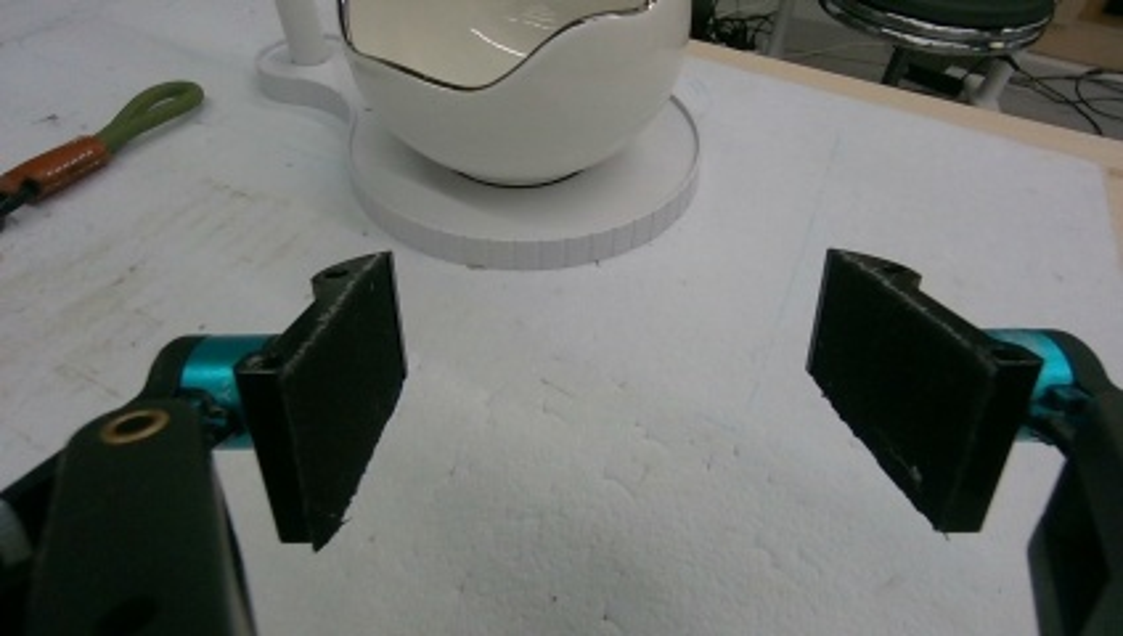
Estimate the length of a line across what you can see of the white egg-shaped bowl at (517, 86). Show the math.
Actual size ~ 11.5 cm
Edge pixels: (361, 92), (671, 92)
Apparent size = 671 - 361 = 310 px
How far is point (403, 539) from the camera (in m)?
0.16
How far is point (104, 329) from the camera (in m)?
0.20
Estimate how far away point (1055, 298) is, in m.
0.23
